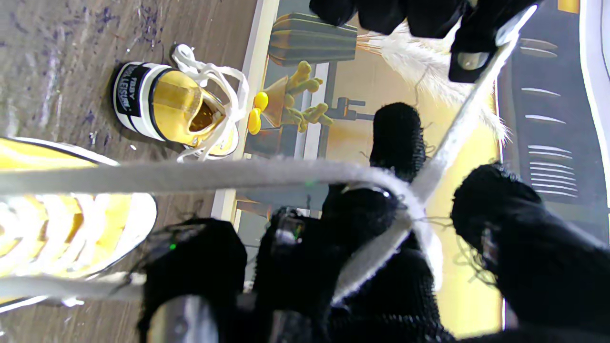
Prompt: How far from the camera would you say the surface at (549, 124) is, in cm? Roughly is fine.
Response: Roughly 51 centimetres.

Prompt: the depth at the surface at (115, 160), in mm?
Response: Roughly 216 millimetres.

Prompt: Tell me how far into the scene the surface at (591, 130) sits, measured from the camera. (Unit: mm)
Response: Roughly 499 millimetres.

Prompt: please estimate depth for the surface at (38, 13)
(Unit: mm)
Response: Roughly 138 millimetres.

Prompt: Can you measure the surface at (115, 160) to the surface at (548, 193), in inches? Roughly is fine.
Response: Roughly 27 inches.

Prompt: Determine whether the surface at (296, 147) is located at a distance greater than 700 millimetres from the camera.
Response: Nope.

